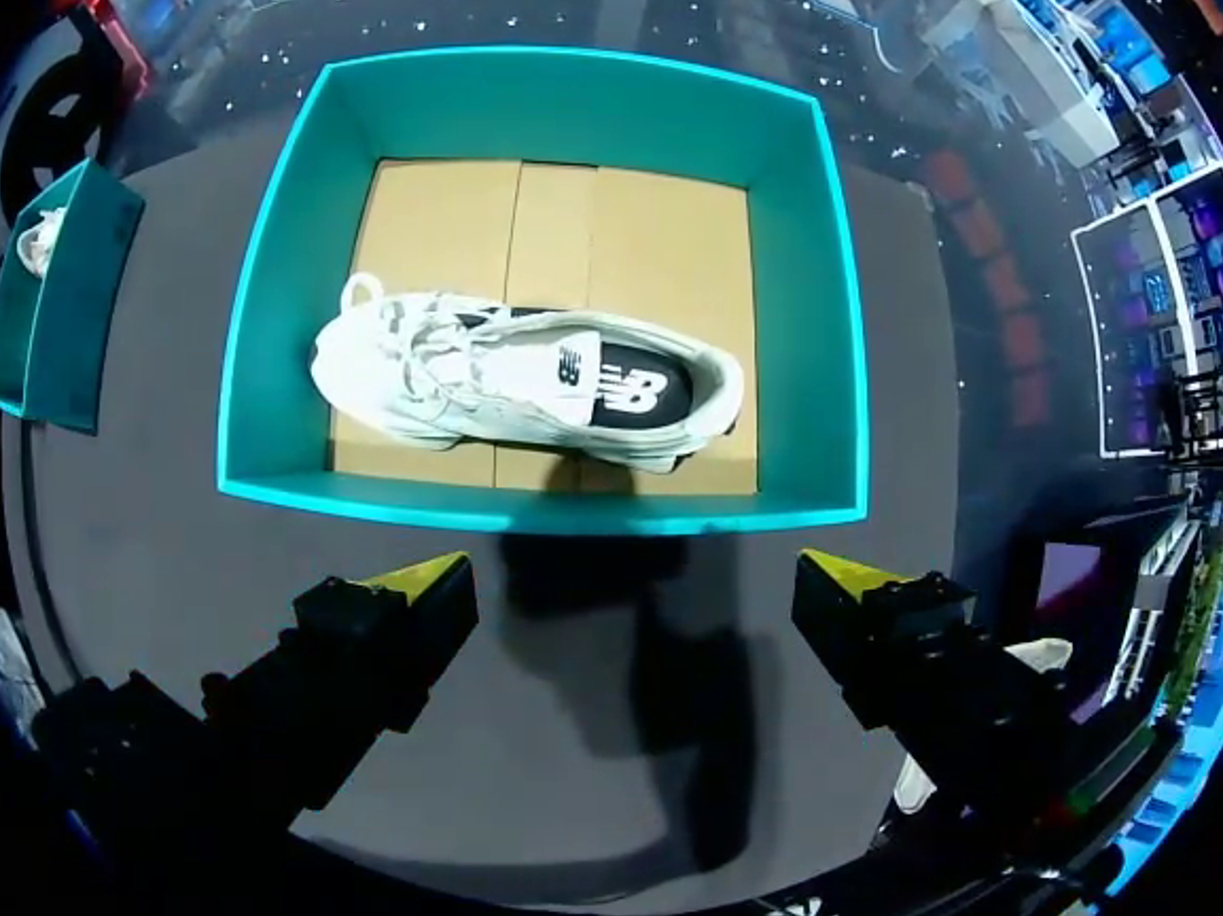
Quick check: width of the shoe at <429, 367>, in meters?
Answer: 0.075 m
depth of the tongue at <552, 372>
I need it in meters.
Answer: 0.245 m
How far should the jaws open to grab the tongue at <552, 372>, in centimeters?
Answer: 4.2 cm
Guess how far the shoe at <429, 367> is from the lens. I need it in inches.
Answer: 9.4 in
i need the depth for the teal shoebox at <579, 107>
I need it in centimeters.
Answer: 28.7 cm
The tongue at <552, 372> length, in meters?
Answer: 0.067 m
